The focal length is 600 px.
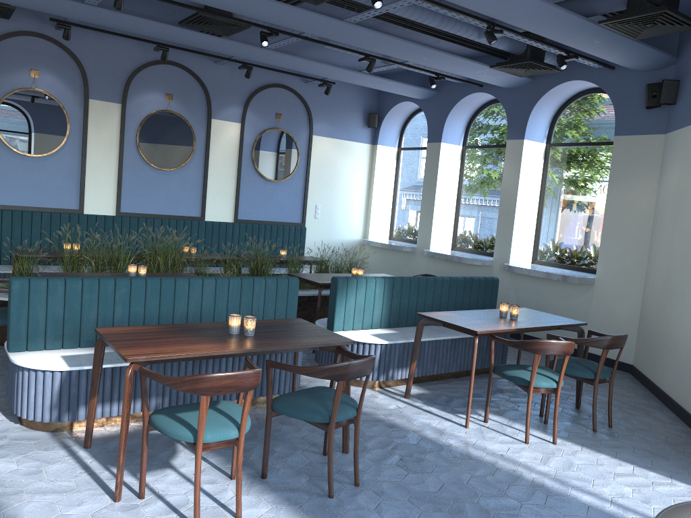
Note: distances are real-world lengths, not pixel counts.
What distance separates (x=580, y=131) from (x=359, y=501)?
628 cm

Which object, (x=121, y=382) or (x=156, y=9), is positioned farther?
(x=156, y=9)

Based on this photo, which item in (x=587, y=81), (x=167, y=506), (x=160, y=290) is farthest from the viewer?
(x=587, y=81)

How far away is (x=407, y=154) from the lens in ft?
35.2

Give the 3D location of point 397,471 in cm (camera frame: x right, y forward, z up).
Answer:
(32, 374, -133)

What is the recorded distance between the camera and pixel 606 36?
5.69m

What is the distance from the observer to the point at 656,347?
240 inches

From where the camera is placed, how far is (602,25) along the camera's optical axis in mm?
5253

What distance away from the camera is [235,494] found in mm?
3284

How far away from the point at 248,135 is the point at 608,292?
5633mm

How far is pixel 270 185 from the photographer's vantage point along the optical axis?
9.65 m

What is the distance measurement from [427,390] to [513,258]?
3428mm

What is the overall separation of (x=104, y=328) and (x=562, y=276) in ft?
17.8

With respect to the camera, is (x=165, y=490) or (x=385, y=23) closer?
(x=165, y=490)

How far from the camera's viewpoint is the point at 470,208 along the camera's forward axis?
373 inches

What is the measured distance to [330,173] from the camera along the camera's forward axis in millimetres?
10274

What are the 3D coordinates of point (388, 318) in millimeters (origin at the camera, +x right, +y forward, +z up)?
(416, 5816, -574)

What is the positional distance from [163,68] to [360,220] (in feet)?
13.7

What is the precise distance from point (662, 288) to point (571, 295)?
55.2 inches

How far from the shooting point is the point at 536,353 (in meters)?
4.32

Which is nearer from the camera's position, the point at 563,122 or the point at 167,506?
the point at 167,506

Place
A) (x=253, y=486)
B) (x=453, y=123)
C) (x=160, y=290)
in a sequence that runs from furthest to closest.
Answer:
(x=453, y=123), (x=160, y=290), (x=253, y=486)

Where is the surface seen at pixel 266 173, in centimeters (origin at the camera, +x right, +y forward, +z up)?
(-126, 957, 137)
